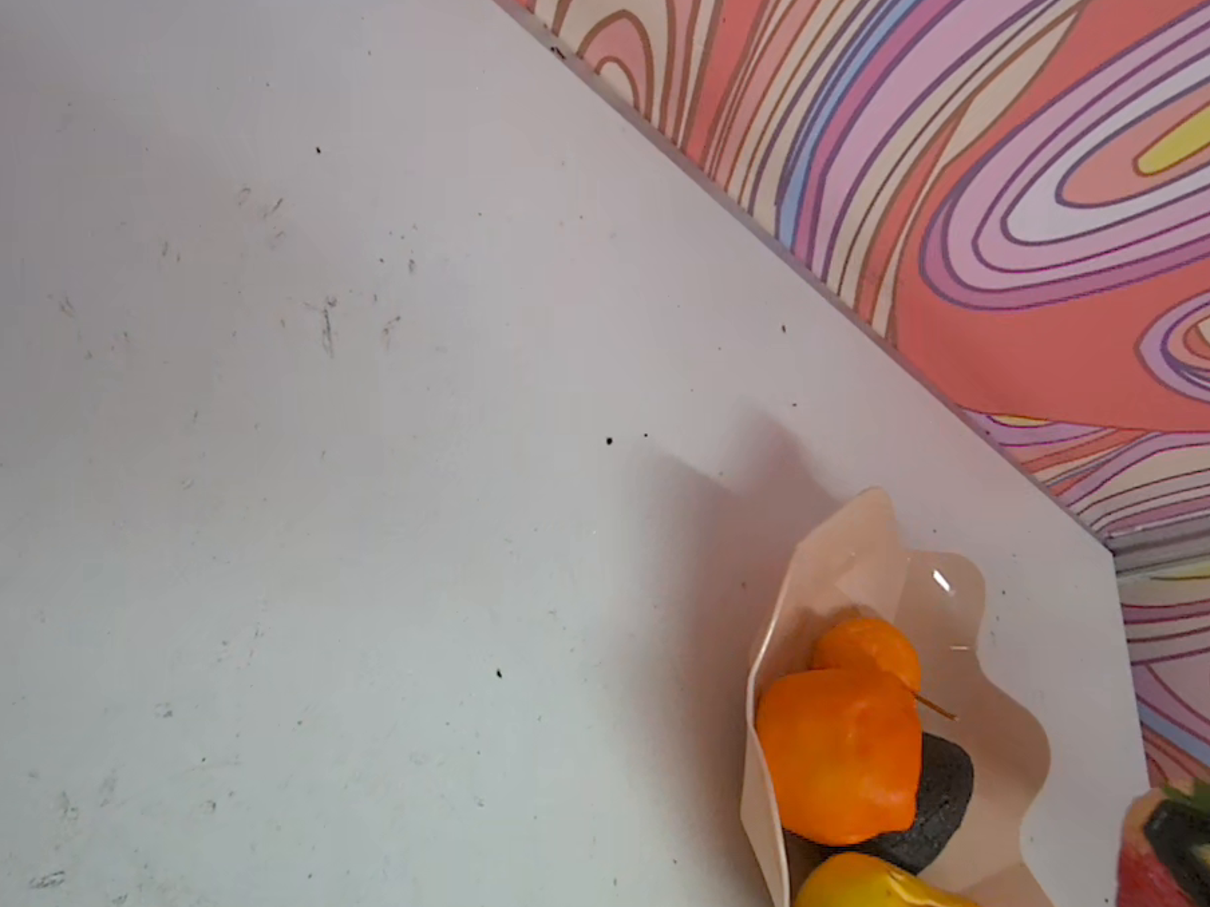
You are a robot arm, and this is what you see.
| the larger orange at (835,724) span across | 2.6 in. |
| the smaller orange at (862,640) depth value | 17.5 in. |
